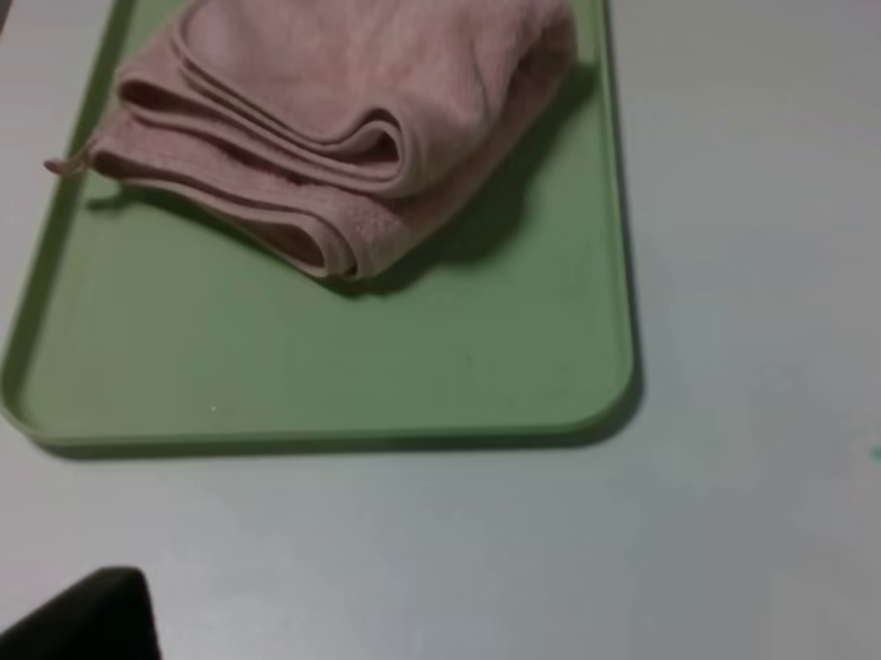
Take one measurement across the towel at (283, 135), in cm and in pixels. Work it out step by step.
True span ≈ 18.7 cm
Edge pixels: (94, 135), (521, 135)
Span in the image = 521 − 94 = 427 px
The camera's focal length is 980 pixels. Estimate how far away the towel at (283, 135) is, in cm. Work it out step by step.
Depth = focal length × true span ÷ span in the image = 980 × 18.7 ÷ 427 = 42.9 cm
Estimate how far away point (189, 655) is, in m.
0.101
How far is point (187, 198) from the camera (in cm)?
41.9
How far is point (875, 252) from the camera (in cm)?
42.8
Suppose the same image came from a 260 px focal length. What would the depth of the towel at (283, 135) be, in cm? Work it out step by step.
Depth = focal length × true span ÷ span in the image = 260 × 18.7 ÷ 427 = 11.4 cm
